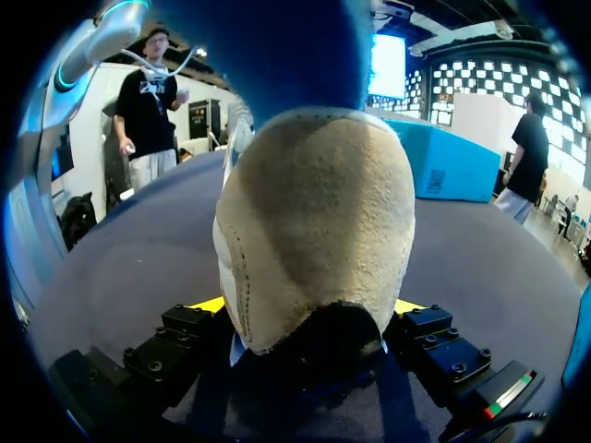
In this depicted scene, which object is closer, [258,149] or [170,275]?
[258,149]

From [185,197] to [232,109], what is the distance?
3082 mm

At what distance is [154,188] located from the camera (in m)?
0.350

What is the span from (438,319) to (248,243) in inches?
3.18

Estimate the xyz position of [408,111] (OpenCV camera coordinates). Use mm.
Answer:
(3164, -3656, 4754)

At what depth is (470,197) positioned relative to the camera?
34.2 centimetres

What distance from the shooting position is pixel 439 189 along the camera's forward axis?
0.322 meters

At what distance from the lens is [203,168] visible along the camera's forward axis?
0.479 meters

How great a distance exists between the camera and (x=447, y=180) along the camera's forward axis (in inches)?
12.32

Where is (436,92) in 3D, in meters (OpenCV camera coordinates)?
(4.241, -4.451, 4.229)

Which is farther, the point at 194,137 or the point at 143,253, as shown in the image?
the point at 194,137

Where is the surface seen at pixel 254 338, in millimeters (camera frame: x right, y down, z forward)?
(-20, 41, 61)

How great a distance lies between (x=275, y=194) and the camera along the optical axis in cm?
5.3

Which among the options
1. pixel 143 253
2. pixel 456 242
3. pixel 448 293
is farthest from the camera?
pixel 456 242

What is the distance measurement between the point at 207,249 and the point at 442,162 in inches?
15.90

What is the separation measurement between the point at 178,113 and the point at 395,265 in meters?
5.297

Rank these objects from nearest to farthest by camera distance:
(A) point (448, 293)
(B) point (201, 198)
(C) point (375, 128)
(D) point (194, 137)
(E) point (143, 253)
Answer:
(C) point (375, 128) < (A) point (448, 293) < (E) point (143, 253) < (B) point (201, 198) < (D) point (194, 137)

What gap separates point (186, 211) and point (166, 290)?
0.521 feet

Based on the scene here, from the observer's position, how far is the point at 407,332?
0.217 ft

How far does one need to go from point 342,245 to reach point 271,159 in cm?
3.1

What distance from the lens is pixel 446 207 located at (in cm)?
30.4

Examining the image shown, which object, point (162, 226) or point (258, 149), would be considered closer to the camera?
point (258, 149)

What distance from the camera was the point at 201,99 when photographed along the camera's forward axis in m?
3.821
